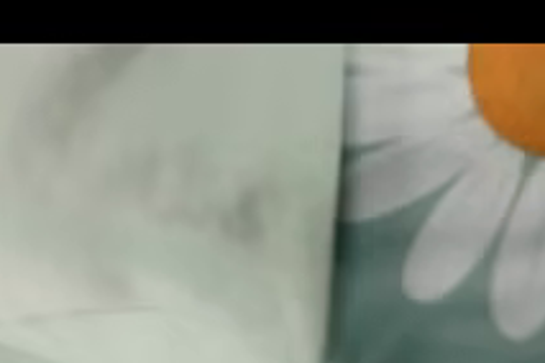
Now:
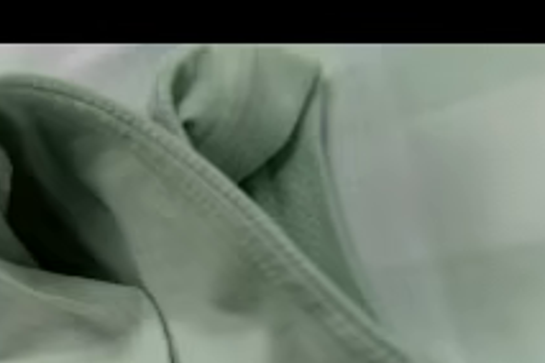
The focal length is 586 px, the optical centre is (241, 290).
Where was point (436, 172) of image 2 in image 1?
out of view
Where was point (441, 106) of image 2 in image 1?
out of view
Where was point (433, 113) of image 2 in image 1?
out of view
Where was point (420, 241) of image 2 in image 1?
out of view
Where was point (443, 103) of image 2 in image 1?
out of view
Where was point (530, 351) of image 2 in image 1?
out of view
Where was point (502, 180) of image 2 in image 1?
out of view
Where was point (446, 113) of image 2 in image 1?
out of view
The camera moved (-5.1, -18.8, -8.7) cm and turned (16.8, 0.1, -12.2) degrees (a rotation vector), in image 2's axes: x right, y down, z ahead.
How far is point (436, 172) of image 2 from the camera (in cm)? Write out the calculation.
Match in image 1: out of view, so can't triangulate
Estimated depth ~ 16.6 cm
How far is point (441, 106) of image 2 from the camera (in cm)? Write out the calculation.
Match in image 1: out of view, so can't triangulate
Estimated depth ~ 16.2 cm
